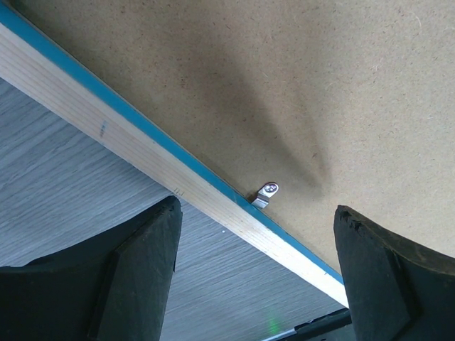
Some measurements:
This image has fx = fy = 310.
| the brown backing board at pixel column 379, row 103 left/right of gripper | right |
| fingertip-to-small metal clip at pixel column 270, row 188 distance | 1.7 centimetres |
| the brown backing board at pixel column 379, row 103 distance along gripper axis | 2.8 centimetres |
